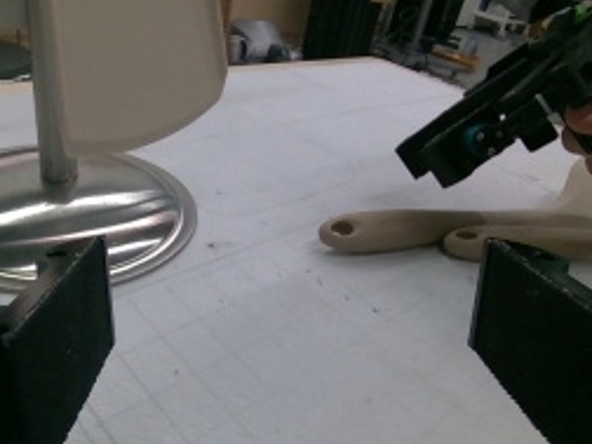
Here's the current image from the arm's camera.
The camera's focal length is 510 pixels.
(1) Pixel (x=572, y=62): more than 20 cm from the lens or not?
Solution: Yes
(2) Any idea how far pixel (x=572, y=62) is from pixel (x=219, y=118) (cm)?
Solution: Looks like 26.4 cm.
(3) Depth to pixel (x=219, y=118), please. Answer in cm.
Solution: Maybe 43.0 cm.
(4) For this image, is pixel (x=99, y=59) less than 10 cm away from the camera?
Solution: No
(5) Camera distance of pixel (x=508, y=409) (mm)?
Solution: About 216 mm.
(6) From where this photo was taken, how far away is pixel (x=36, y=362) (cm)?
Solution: Around 6.7 cm.
